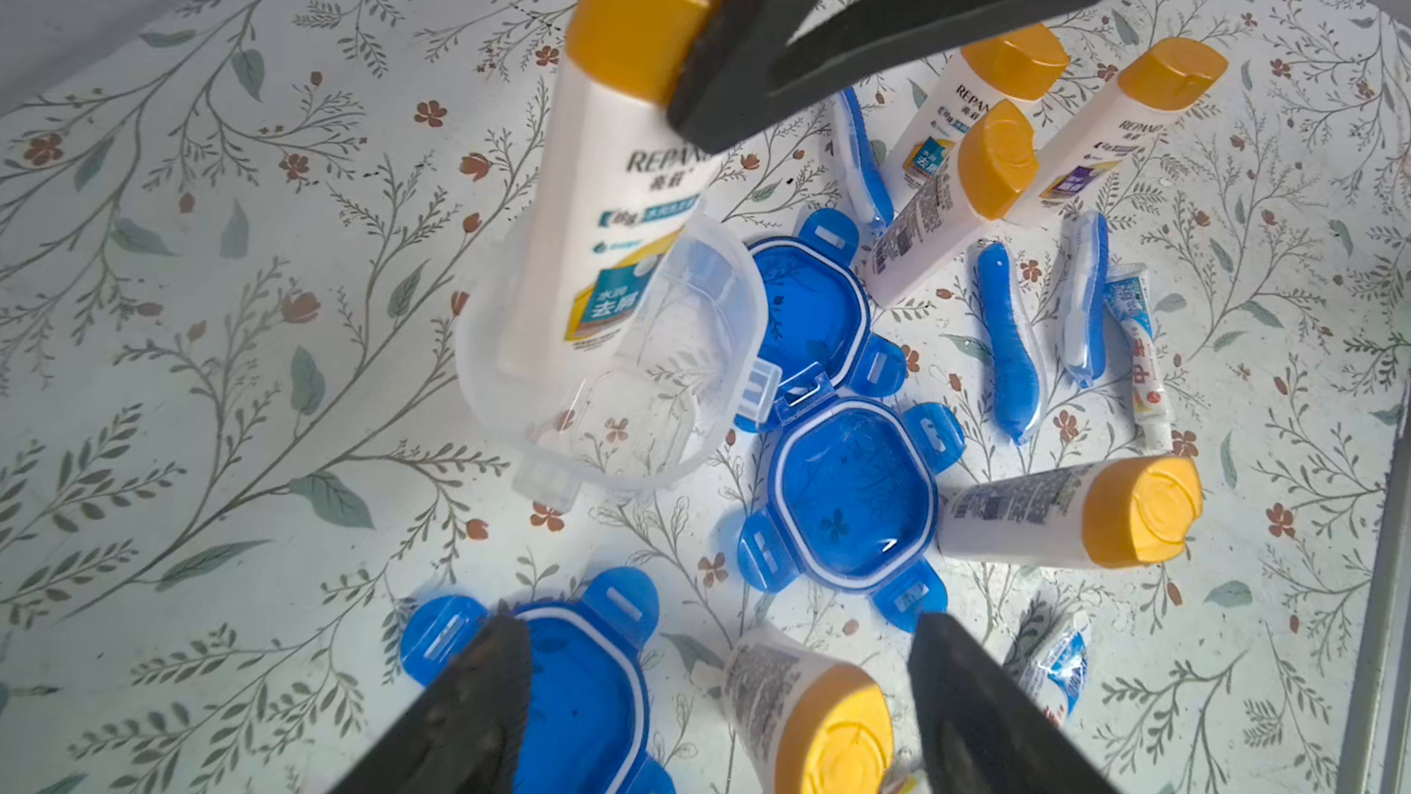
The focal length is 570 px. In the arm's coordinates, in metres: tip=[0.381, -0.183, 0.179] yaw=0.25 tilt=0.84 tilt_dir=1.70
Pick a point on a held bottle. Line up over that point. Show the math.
Held bottle: at (578, 213)
Where the gripper would land: (686, 585)
Gap right in the image ≈ -0.032 m
Gap up in the image ≈ 0.072 m
Image right, in the arm's axes = (cos(yaw), sin(yaw)) = (cos(0.25), sin(0.25)) = (0.969, 0.247)
Image up, in the arm's axes = (-sin(yaw), cos(yaw)) = (-0.247, 0.969)
Move = gap right * image right + gap up * image up = -0.032 * (0.969, 0.247) + 0.072 * (-0.247, 0.969) = (-0.049, 0.062) m
Goal = tip + move = (0.381, -0.183) + (-0.049, 0.062) = (0.332, -0.121) m
Distance to move = sqrt((-0.049)^2 + 0.062^2) = 0.079 m
Lined up before the move (within 0.02 m)? 0.079 >= 0.02, so no
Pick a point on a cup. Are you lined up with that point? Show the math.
Cup: at (666, 434)
Where the gripper would land: (686, 585)
Gap right in the image ≈ -0.012 m
Gap up in the image ≈ 0.062 m
Image right, in the arm's axes = (cos(yaw), sin(yaw)) = (cos(0.25), sin(0.25)) = (0.969, 0.247)
Image up, in the arm's axes = (-sin(yaw), cos(yaw)) = (-0.247, 0.969)
Move = gap right * image right + gap up * image up = -0.012 * (0.969, 0.247) + 0.062 * (-0.247, 0.969) = (-0.027, 0.057) m
Goal = tip + move = (0.381, -0.183) + (-0.027, 0.057) = (0.354, -0.126) m
Distance to move = sqrt((-0.027)^2 + 0.057^2) = 0.063 m
Lined up (within 0.02 m)? 0.063 >= 0.02, so no
